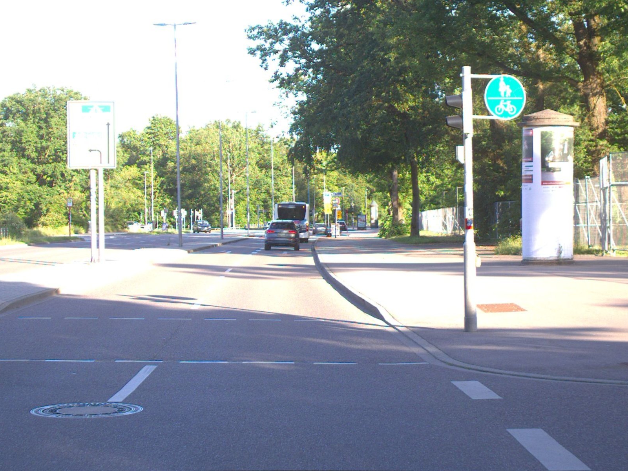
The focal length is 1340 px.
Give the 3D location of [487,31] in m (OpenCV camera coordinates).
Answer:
(7.35, -8.60, 57.04)

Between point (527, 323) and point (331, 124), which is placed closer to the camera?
point (527, 323)

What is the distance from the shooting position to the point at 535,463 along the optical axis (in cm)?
827

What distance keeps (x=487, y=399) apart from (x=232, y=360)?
420cm

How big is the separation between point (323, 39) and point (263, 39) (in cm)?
332

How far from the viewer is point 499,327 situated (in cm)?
1858

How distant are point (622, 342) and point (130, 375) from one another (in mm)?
6036

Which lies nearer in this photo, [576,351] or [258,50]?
[576,351]

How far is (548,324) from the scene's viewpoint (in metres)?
18.8

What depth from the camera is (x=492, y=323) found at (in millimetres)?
19320

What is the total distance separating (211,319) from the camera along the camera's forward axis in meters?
20.7

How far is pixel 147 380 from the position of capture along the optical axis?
12.5 metres

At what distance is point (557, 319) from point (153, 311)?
699cm

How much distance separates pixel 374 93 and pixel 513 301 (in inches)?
1755

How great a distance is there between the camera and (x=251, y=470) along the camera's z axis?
8052 mm

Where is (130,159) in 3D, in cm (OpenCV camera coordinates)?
(-574, -234, 4189)

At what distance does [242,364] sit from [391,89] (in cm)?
5527

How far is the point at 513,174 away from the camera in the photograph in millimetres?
67134

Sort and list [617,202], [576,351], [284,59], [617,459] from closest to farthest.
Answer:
[617,459]
[576,351]
[617,202]
[284,59]

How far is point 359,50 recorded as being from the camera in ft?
220

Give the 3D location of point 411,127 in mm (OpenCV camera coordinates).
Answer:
(5370, -5898, 73878)

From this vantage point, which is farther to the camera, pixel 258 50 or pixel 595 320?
pixel 258 50

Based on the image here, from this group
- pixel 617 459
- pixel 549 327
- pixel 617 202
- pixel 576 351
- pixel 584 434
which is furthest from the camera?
pixel 617 202
